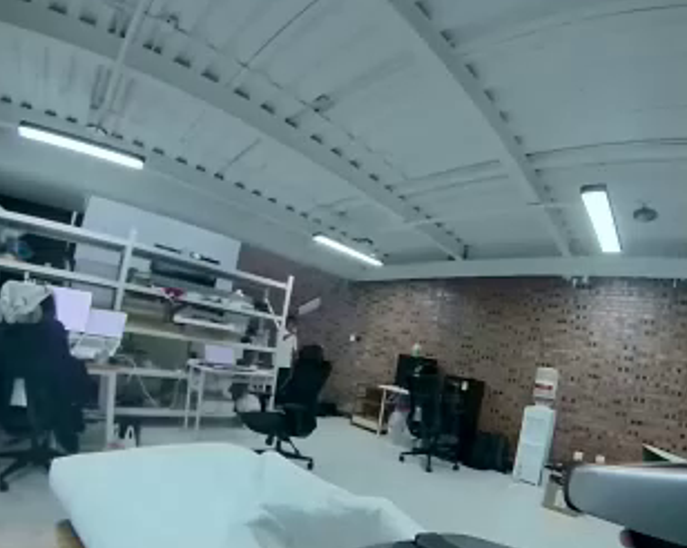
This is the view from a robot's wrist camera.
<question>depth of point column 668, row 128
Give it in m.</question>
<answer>Approximately 1.587 m.</answer>
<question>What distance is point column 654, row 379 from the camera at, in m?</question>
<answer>Approximately 2.391 m.</answer>
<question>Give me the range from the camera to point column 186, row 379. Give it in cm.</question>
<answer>Approximately 344.3 cm.</answer>
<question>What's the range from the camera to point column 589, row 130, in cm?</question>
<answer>Approximately 194.9 cm.</answer>
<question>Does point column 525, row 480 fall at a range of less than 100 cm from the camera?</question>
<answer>No.</answer>
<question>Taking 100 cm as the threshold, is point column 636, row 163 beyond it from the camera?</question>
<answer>Yes.</answer>
